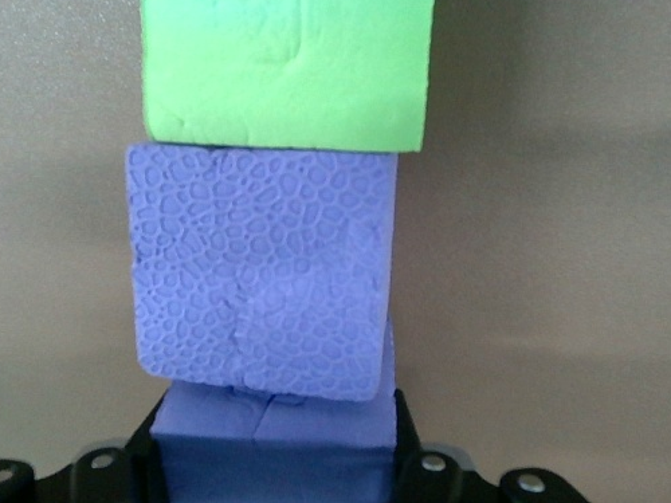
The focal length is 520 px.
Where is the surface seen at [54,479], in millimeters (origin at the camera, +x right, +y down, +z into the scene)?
(-63, 51, 114)

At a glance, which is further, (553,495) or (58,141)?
(58,141)

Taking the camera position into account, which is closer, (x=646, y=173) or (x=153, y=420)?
(x=153, y=420)

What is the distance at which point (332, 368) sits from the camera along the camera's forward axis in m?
0.121

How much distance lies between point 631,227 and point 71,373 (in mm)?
206

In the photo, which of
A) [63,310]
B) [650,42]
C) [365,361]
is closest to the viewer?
[365,361]

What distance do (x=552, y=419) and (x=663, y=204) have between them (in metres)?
0.079

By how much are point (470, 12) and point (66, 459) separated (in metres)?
0.229

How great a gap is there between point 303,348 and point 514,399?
3.80 inches

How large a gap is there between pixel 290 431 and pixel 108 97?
0.121 metres

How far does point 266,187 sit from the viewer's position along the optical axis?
4.29 inches

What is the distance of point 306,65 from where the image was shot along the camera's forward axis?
100mm

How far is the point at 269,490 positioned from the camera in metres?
0.127

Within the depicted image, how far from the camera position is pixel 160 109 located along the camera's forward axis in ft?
0.349

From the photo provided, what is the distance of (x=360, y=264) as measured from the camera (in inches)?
4.40

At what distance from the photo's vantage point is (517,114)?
0.153m

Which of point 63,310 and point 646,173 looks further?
point 63,310

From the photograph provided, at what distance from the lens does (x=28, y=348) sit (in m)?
0.202

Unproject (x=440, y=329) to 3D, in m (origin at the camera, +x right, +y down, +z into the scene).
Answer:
(0.035, 0.026, 0.177)

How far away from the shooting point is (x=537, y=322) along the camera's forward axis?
172mm

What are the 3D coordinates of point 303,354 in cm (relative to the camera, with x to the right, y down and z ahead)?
(-0.7, 2.4, 12.0)

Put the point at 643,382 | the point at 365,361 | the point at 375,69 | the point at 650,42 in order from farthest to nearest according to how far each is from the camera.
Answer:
1. the point at 643,382
2. the point at 650,42
3. the point at 365,361
4. the point at 375,69

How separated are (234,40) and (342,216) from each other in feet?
0.136
